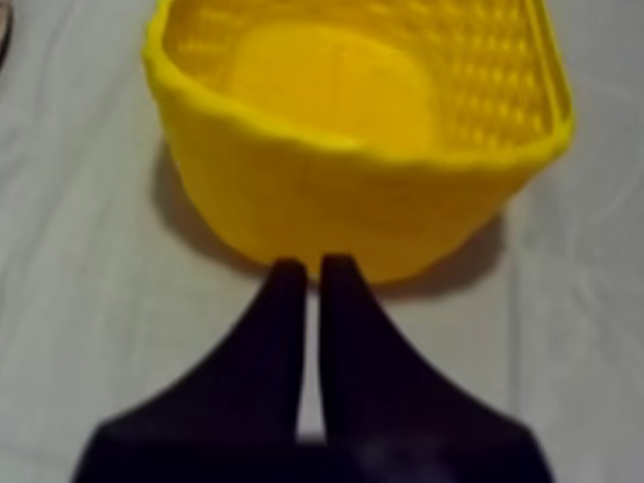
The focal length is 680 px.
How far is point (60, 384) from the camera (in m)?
0.256
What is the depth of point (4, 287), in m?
0.279
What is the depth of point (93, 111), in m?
0.361
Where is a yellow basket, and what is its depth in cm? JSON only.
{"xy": [359, 86], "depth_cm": 41.7}
